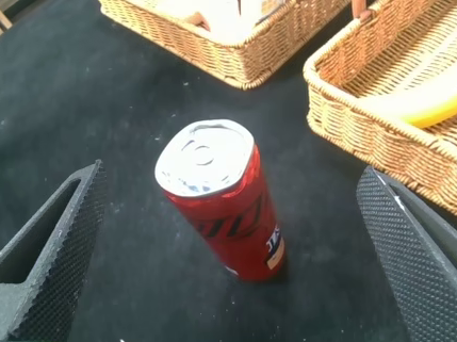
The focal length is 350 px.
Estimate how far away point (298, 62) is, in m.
0.41
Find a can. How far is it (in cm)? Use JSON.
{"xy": [226, 200], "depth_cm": 18.7}
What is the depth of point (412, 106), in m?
0.29
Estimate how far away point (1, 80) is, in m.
0.61
